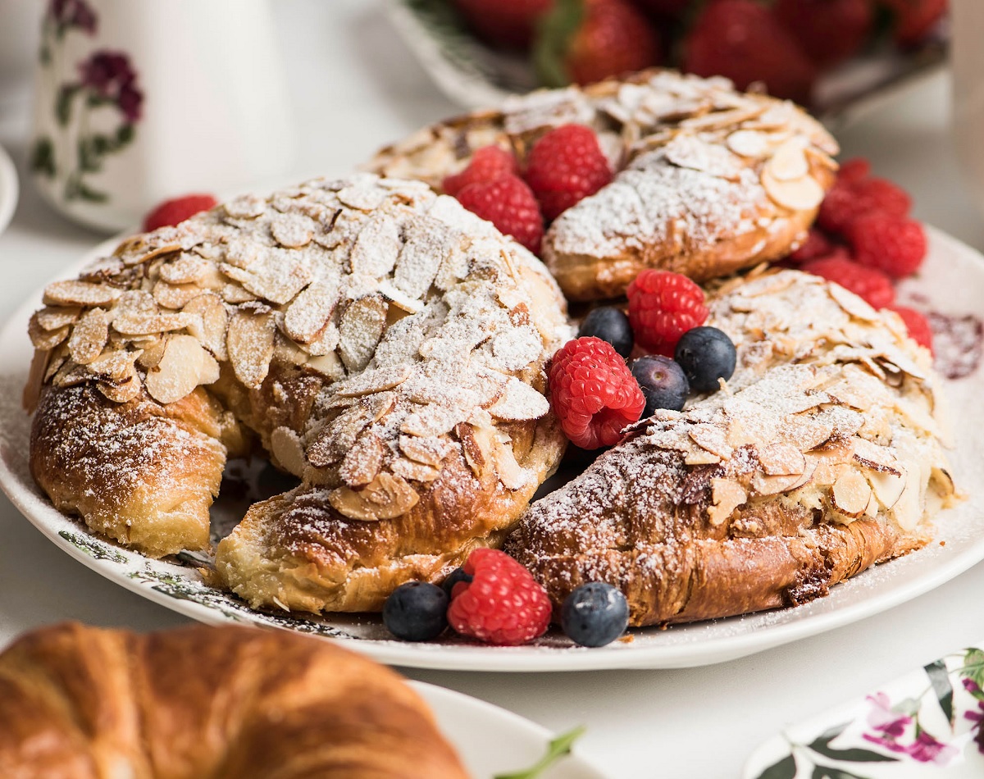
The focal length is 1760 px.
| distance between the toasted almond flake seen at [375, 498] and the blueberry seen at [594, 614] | 0.053 meters |
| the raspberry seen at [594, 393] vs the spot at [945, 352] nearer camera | The raspberry seen at [594, 393] |
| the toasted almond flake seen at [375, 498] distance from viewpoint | 0.375 meters |
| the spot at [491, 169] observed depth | 0.472 meters |
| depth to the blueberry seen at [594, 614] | 0.360 meters |
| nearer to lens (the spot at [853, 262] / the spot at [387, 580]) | The spot at [387, 580] |
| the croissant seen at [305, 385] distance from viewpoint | 0.408 meters |
